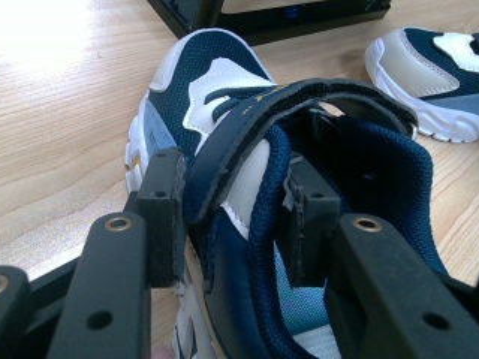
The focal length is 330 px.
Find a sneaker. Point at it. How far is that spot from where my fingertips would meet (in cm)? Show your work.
Where the fingertips would meet: at (217, 165), depth ≈ 10.8 cm
Sneaker: at (449, 72), depth ≈ 23.4 cm
Forward = object depth − fingertip depth = 23.4 − 10.8 = 12.6 cm
Right of the fingertips ≈ 17.4 cm
Down from the fingertips ≈ -7.3 cm
Straight-line distance = √(forward² + right² + down²) = √(12.6² + 17.4² + (-7.3)²) = 22.7 cm
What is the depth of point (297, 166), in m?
0.09
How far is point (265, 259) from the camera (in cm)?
6.9
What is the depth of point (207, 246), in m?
0.08
